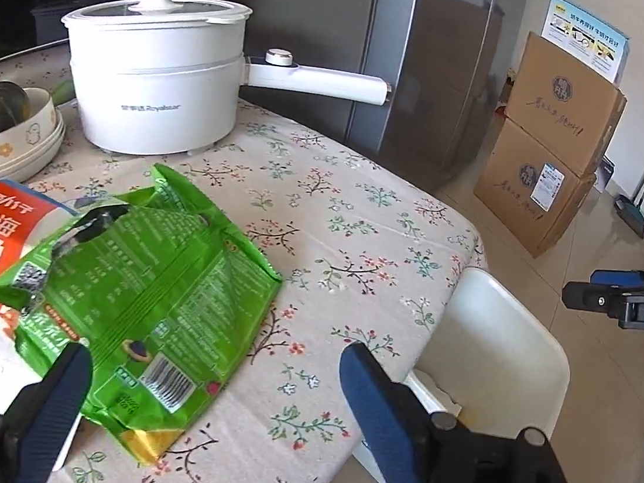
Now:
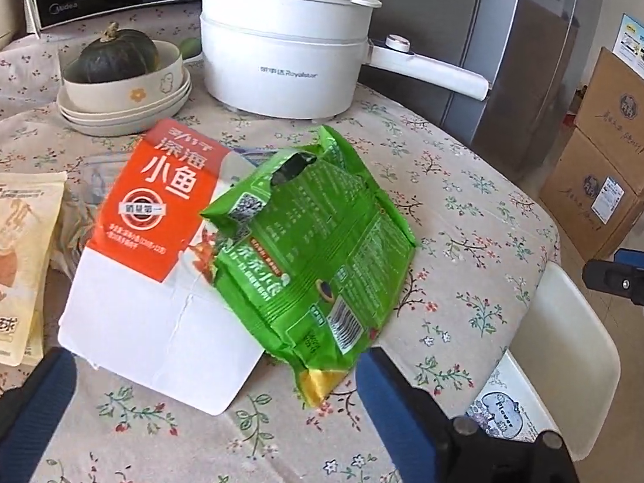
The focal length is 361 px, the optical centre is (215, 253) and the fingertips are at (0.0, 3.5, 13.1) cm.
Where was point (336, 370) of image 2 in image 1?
[165, 430]
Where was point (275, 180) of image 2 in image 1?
[73, 240]
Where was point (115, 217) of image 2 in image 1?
out of view
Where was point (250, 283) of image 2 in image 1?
[49, 349]
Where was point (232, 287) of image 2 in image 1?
[35, 352]
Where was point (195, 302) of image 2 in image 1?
[9, 367]
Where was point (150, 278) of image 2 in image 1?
out of view
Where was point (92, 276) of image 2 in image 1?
out of view
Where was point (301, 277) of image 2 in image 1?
[103, 340]
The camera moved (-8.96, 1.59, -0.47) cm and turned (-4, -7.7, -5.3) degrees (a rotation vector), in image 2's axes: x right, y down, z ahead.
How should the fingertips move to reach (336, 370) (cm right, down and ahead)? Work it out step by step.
Same point in image 1: (165, 430)
Lens distortion: too large to triangulate
Estimated depth ≈ 21.4 cm
Right of the camera ≈ 7.8 cm
Down from the camera ≈ 7.5 cm
Offset = (right, down, depth) - fingertips = (7.8, 7.5, 21.4) - (0.0, 3.5, 13.1) = (7.8, 4.0, 8.3) cm
Would closing now pinch that exact spot? no
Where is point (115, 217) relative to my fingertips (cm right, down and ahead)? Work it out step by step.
Same point in image 1: out of view, so can't triangulate
Estimated depth ≈ 20.1 cm
Right of the camera ≈ -5.7 cm
Down from the camera ≈ -2.1 cm
Offset = (right, down, depth) - fingertips = (-5.7, -2.1, 20.1) - (0.0, 3.5, 13.1) = (-5.7, -5.6, 7.0) cm
Would closing now pinch that exact spot? no
